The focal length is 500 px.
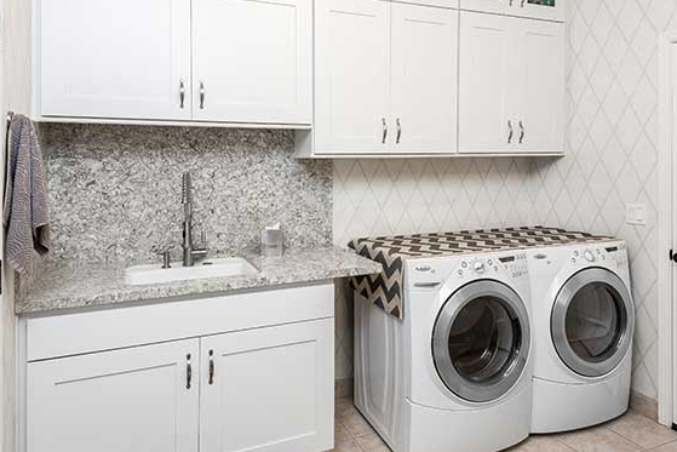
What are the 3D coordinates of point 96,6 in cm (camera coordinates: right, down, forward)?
(-95, -86, 197)

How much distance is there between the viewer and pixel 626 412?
109 inches

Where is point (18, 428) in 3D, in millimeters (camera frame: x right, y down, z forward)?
(-1090, 689, 1727)

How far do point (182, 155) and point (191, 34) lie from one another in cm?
60

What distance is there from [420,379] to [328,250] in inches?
32.7

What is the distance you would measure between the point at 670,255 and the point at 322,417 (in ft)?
6.24

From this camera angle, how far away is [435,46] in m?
2.62

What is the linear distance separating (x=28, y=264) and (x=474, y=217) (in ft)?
8.07

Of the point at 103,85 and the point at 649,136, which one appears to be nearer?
the point at 103,85

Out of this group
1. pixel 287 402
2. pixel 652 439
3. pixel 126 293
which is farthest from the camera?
pixel 652 439

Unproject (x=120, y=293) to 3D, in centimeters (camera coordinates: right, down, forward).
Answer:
(-78, 24, 180)

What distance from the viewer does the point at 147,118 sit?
2.09 metres

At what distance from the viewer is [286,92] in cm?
231

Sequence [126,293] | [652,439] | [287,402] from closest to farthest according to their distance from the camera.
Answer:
1. [126,293]
2. [287,402]
3. [652,439]

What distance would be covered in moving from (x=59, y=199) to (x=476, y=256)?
6.23 ft

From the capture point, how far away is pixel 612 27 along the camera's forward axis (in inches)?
109

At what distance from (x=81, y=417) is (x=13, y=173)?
89 centimetres

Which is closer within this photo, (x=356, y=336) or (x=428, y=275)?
(x=428, y=275)

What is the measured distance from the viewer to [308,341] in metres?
2.15

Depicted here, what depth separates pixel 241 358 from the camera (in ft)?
6.64

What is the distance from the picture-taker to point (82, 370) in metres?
1.78

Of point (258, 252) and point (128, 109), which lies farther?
point (258, 252)

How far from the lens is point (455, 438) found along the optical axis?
2.27 meters
